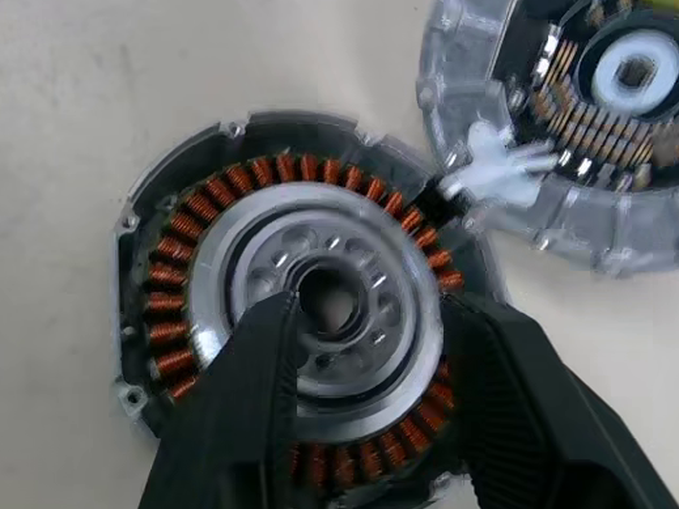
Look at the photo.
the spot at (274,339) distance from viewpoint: 8 centimetres
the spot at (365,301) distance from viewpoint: 12 centimetres
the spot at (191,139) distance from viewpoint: 11 centimetres
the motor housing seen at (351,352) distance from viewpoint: 11 centimetres
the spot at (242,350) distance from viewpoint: 7 centimetres
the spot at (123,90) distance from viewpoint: 14 centimetres
